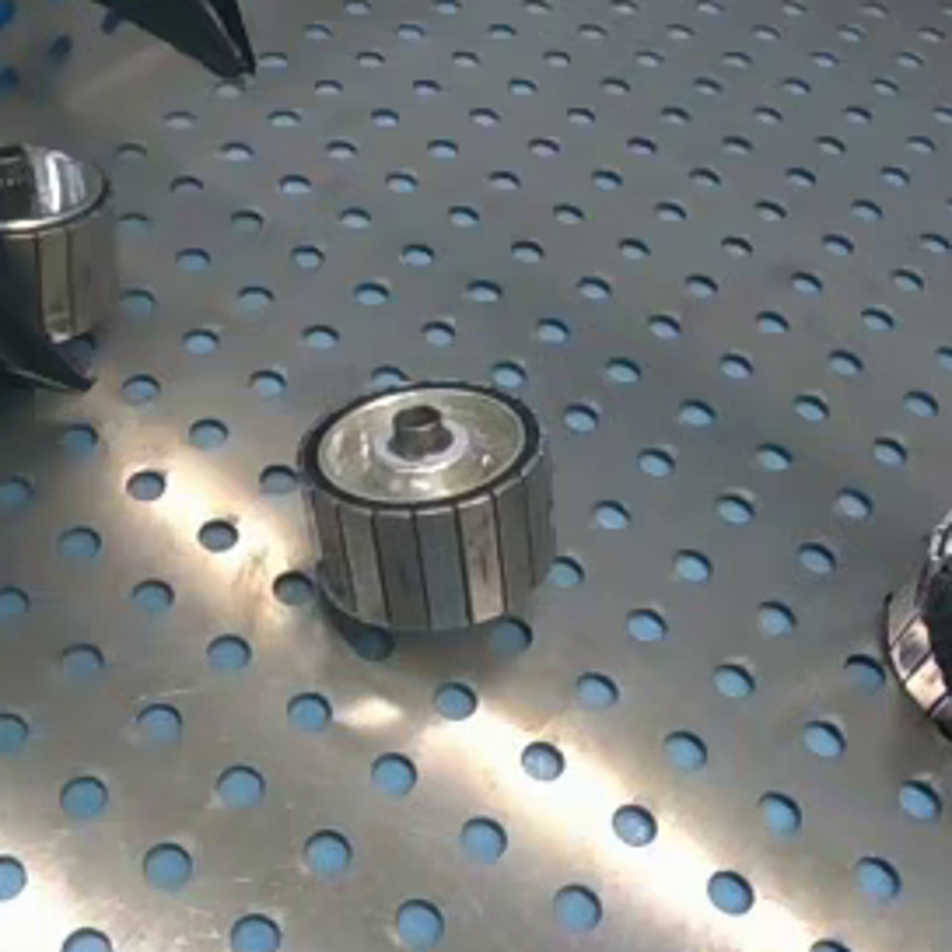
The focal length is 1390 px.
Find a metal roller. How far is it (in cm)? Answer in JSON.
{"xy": [428, 477], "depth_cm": 20.2}
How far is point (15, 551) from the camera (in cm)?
22.1
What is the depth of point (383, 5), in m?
0.332
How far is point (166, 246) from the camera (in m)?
0.271
